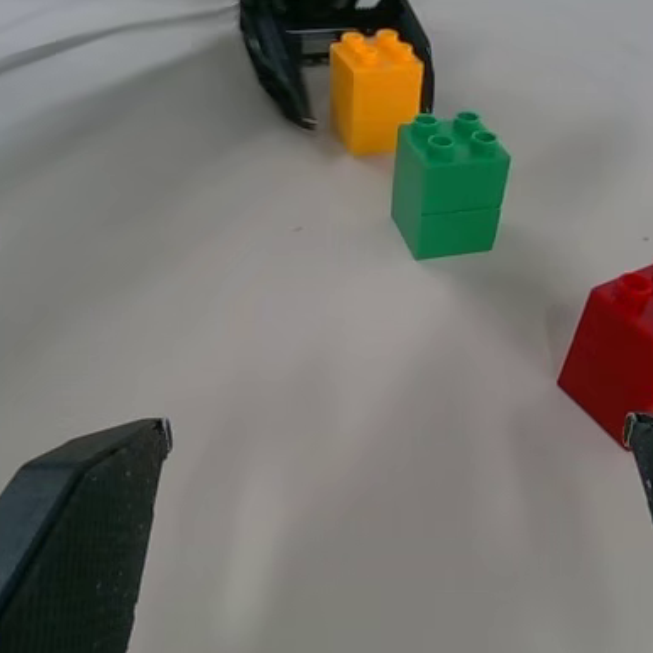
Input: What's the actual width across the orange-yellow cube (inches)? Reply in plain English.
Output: Somewhere near 1.5in.
